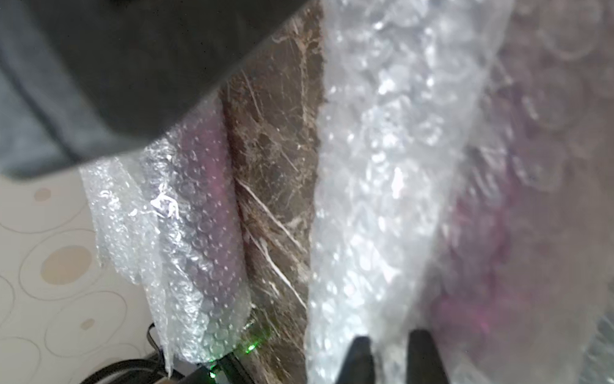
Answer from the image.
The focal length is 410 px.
how about pixel (0, 221), is it farther than 80 cm from the camera
(A) Yes
(B) No
(B)
Farther one, pixel (201, 289) or pixel (109, 295)?
(A) pixel (201, 289)
(B) pixel (109, 295)
(B)
Give an estimate of the distance between pixel (197, 241) and pixel (412, 328).
(A) 22.2 cm
(B) 11.1 cm
(A)
Quick one: depth of pixel (254, 121)?
(A) 13.1 cm
(B) 6.6 cm
(C) 25.9 cm
(C)
Along the viewing direction, how far away is pixel (197, 241)?
(A) 30.1 cm
(B) 19.0 cm
(A)
What's the depth of pixel (38, 318) in this frame?
(A) 38.6 cm
(B) 70.1 cm
(B)
Pixel (412, 328): less than 5 cm from camera?
(A) Yes
(B) No
(B)
What's the distance between pixel (109, 295) and pixel (254, 121)?
(A) 58.6 cm
(B) 37.7 cm
(A)
